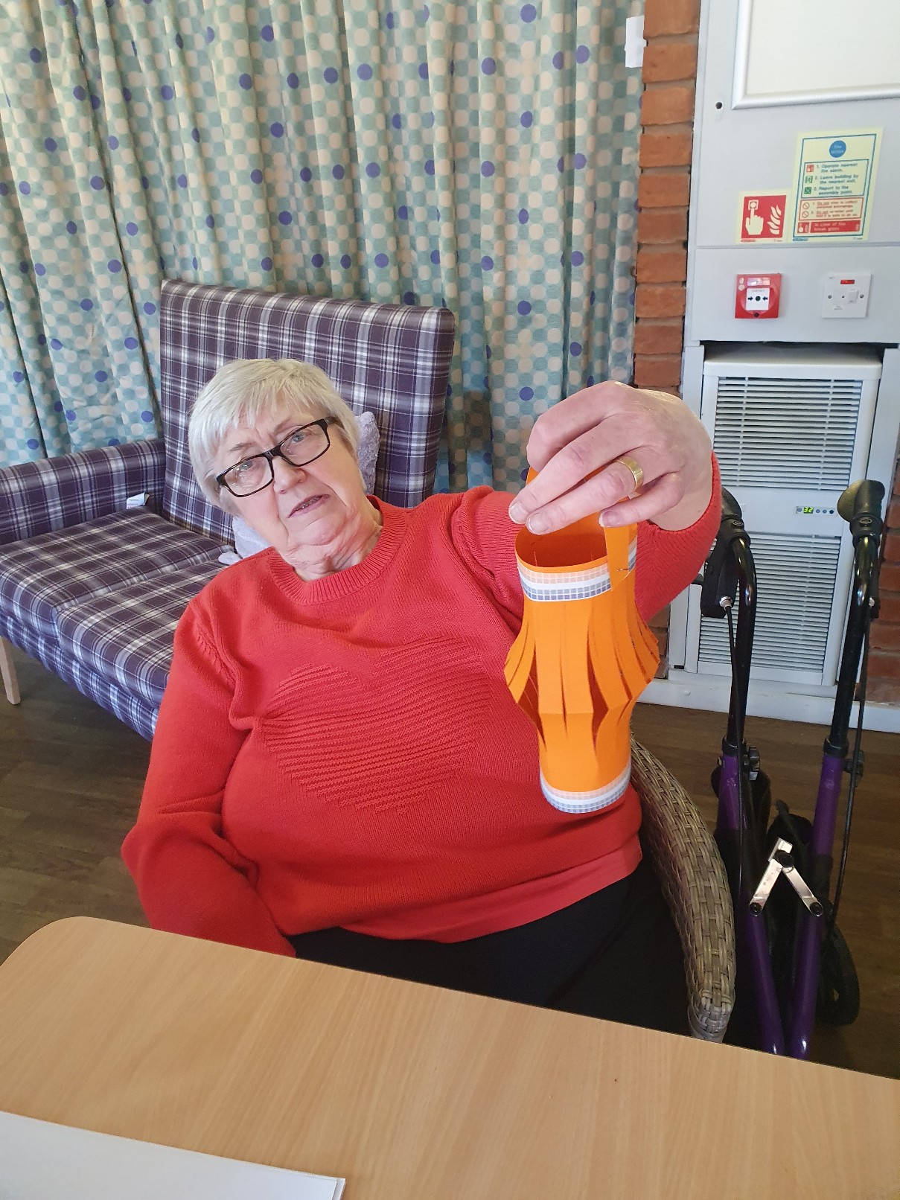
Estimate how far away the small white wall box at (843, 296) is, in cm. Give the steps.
Edges: (822, 296), (869, 295)
True size ~ 9.8 cm
Apparent size = sqrt((869 - 822)**2 + (296 - 295)**2) = 47 px
Focal length ~ 850 px
Depth = focal length * true size / apparent size = 850 * 9.8 / 47 = 177.2 cm
